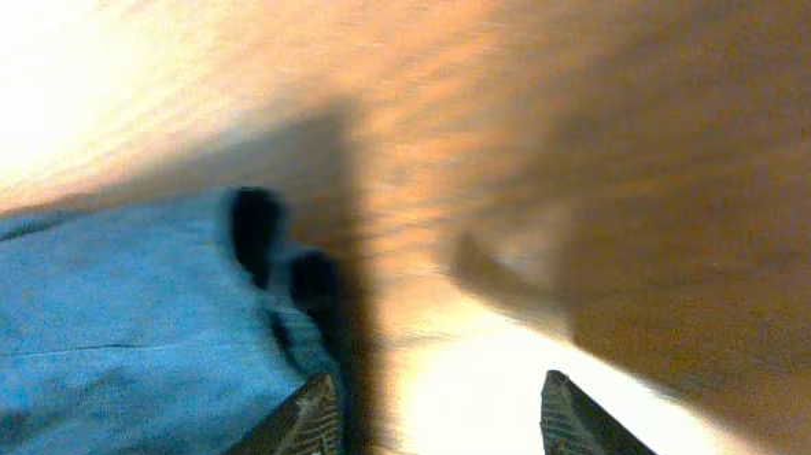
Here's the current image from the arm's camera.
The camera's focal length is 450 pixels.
how far is the cloth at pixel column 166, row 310 in front of gripper along the direction its pointing
A) 8 cm
B) 4 cm

A

For alignment with the cloth, would you move the gripper left or right?
A) left
B) right

A

